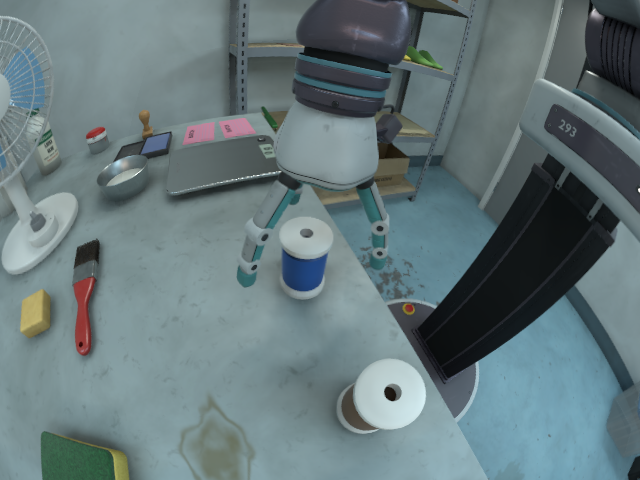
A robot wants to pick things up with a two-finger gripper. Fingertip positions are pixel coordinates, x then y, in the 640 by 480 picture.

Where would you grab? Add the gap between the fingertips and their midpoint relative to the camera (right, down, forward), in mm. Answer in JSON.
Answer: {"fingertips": [[356, 361], [399, 439]], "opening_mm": 73, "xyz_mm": [43, 120, 163]}

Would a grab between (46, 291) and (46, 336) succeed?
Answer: Yes

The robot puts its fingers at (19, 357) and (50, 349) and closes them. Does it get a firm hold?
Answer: No

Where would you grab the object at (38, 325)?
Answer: [[23, 337], [54, 323]]

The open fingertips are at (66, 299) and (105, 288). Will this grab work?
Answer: Yes

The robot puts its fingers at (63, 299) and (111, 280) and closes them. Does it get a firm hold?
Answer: Yes

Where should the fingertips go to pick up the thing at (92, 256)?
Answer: [[70, 289], [102, 279]]

